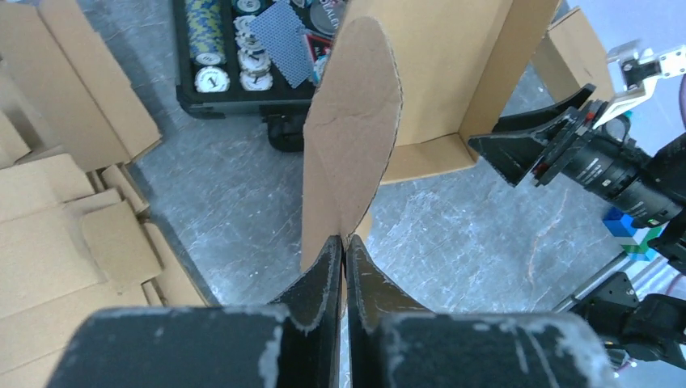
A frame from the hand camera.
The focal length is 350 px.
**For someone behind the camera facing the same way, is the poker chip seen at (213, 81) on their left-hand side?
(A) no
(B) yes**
(B) yes

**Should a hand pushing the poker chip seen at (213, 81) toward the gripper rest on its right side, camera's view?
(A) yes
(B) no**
(B) no

